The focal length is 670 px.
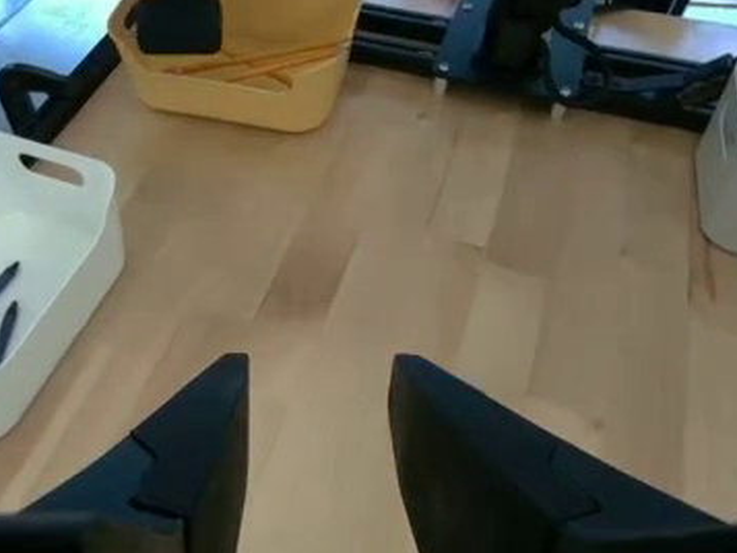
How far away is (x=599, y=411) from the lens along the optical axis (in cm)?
45.1

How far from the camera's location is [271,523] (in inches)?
15.15

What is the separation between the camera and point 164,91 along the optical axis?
0.564 m

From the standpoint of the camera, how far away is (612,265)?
0.526 meters

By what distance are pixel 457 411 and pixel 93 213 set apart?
1.463 feet

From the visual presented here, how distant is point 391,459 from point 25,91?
458mm

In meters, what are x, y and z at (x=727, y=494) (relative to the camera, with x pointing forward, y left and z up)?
(0.427, -0.206, -0.127)

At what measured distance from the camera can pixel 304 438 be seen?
1.372ft

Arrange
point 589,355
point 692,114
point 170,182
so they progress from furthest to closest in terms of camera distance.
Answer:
point 692,114
point 170,182
point 589,355

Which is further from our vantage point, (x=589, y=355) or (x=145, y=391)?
(x=589, y=355)

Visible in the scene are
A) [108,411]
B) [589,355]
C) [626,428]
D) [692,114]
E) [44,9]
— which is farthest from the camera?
[44,9]

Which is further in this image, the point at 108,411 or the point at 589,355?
the point at 589,355

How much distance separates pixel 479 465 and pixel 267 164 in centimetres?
51.1

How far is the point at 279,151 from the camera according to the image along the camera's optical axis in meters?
0.573

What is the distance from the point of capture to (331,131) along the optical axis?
593 mm

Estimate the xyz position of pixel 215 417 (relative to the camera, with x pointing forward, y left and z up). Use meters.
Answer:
(0.080, 0.019, -0.017)

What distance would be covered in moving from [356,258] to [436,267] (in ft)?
0.195

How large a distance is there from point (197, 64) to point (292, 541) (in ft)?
1.428

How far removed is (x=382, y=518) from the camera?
0.394 meters

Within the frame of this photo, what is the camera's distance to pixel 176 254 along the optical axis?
49.6 centimetres

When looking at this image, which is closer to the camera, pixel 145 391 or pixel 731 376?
pixel 145 391

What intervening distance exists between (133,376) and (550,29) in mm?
484

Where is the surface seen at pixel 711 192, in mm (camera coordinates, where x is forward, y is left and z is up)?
(549, -254, 63)
